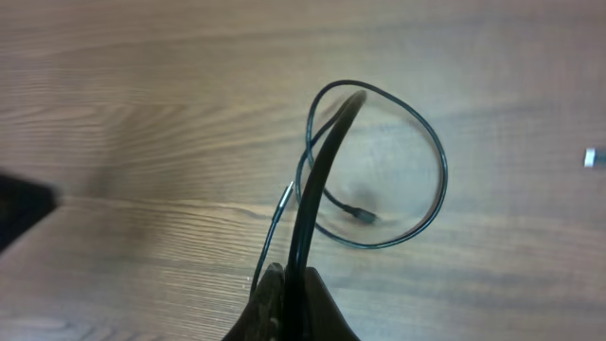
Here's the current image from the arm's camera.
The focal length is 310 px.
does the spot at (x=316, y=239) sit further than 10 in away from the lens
Yes
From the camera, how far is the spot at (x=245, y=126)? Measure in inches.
~14.6 in
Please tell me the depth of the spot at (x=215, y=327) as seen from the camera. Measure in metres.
~0.357 m
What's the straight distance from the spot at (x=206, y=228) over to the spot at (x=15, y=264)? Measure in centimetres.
~29.4 cm
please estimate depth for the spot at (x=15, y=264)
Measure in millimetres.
~423 mm
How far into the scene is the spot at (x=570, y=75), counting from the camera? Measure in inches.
~12.0 in
